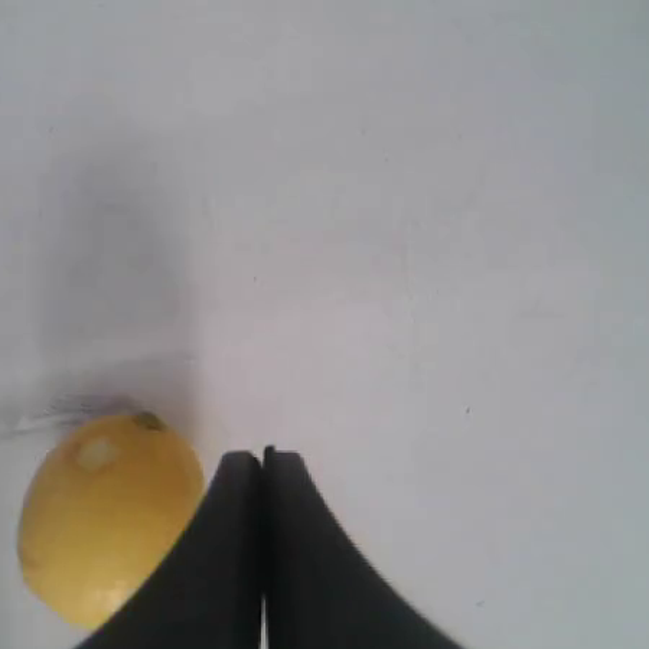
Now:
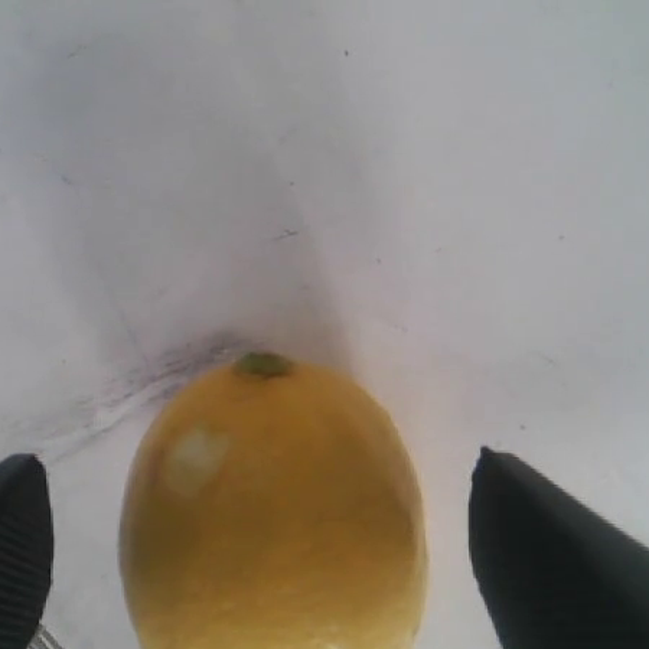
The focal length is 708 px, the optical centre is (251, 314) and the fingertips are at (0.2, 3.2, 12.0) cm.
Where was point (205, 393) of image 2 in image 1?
[112, 423]
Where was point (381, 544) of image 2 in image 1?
[174, 530]
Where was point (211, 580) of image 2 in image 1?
[85, 517]
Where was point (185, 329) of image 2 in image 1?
[102, 387]
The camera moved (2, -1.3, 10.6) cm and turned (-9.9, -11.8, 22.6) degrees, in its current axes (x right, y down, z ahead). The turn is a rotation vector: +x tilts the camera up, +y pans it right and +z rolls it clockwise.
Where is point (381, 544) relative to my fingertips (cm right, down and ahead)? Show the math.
Same point in image 1: (174, 530)
Lens distortion: small
With the camera's turn undone = (174, 530) rotated by (9.9, 11.8, -22.6) degrees = (380, 390)
Disparity in y = 390 − 544 = -154 px
Pixels from centre = 390 − 314 = 76 px
Depth = (focal length × move down − pixels from centre × move ahead) / disparity = (708 × (-1.3) − 76 × 10.6) / (-154) = (-920.4 − 805.6) / (-154) = -1726 / (-154) = 11.2 cm
Right of the camera = (x − centre x) × depth / focal length = (381 − 251) × 11.2 / 708 = 2.1 cm
Down from the camera = (y − centre y) × depth / focal length = (544 − 314) × 11.2 / 708 = 3.6 cm
From the fingertips = (right, down, depth) − fingertips = (2.1, 3.6, 11.2) − (0.2, 3.2, 12.0) = (1.9, 0.4, -0.8) cm
Between the fingers? yes
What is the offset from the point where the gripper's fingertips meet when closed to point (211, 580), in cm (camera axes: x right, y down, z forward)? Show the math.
Same point in image 1: (85, 517)
Lens distortion: small
With the camera's turn undone = (85, 517) rotated by (9.9, 11.8, -22.6) degrees = (296, 408)
Disparity in y = 408 − 580 = -172 px
Pixels from centre = 408 − 314 = 94 px
Depth = (focal length × move down − pixels from centre × move ahead) / disparity = (708 × (-1.3) − 94 × 10.6) / (-172) = (-920.4 − 996.4) / (-172) = -1916.8 / (-172) = 11.1 cm
Right of the camera = (x − centre x) × depth / focal length = (211 − 251) × 11.1 / 708 = -0.6 cm
Down from the camera = (y − centre y) × depth / focal length = (580 − 314) × 11.1 / 708 = 4.2 cm
From the fingertips = (right, down, depth) − fingertips = (-0.6, 4.2, 11.1) − (0.2, 3.2, 12.0) = (-0.8, 1.0, -0.9) cm
Between the fingers? yes
